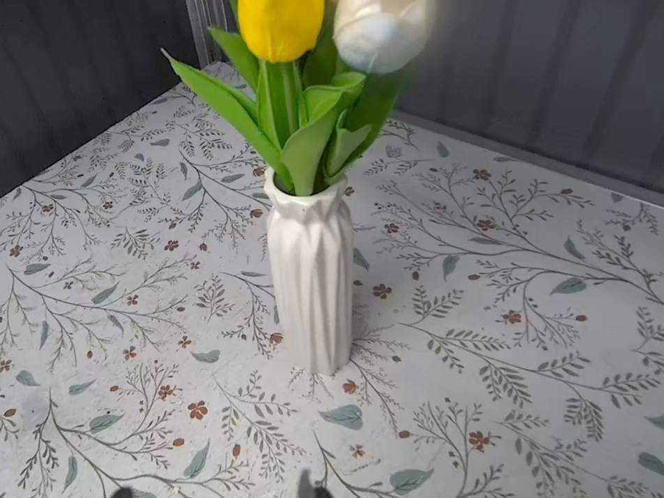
How big is the depth gap between the point at column 452, row 167 and the point at column 658, row 285 (centimetres)?
11.8
When you look at this picture and think about how far things are from the camera, which would you say is nearer, the point at column 17, row 26 or the point at column 85, row 376?
point at column 85, row 376
Looking at this photo, would you say the point at column 57, row 372 is nearer to the camera than the point at column 39, row 467? True or false?
False.
Range to the point at column 68, row 48 (centimetres)?
62.5
Distance of the point at column 658, row 285 relative to the point at column 68, row 48 (centimetres)?
74.0
Please compute the straight-line distance between the point at column 57, row 372 and the point at column 452, row 167. Answer in centimetres.
47.8
